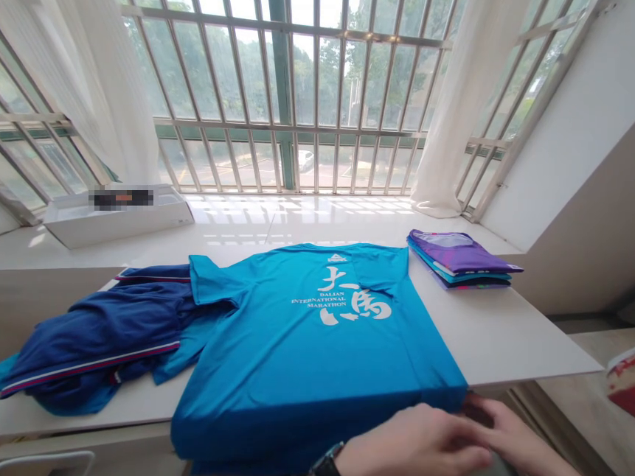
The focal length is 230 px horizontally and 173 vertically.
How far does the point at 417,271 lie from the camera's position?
0.569 m

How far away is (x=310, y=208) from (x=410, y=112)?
2.627 feet

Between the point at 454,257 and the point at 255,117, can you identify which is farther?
the point at 255,117

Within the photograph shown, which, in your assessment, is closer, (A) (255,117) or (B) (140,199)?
(A) (255,117)

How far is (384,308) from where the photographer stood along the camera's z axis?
0.459 m

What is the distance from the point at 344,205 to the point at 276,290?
808 mm

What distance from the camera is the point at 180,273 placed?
49.7 centimetres

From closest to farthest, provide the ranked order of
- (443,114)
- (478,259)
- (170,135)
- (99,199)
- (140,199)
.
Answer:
(478,259) < (443,114) < (99,199) < (170,135) < (140,199)

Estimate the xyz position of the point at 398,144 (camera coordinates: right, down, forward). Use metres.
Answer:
(0.407, -0.620, 1.071)

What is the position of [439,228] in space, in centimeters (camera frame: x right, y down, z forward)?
(60.3, -6.3, 105.4)

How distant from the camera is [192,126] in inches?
40.89

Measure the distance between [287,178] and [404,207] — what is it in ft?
2.204

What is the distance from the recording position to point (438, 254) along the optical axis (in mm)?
523

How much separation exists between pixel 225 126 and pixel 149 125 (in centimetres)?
26.8

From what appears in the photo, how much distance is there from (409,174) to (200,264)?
1123 mm

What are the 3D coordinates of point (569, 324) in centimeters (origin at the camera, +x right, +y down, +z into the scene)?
(136.0, 62.4, 110.5)

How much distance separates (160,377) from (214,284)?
0.184m

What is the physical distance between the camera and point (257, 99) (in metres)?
1.015

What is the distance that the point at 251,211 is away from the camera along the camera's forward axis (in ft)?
4.571

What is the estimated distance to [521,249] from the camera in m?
0.747

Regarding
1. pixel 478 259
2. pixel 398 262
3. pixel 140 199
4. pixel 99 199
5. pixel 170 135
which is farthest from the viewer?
pixel 140 199

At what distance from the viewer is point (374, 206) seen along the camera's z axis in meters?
1.152

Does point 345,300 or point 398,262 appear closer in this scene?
point 345,300
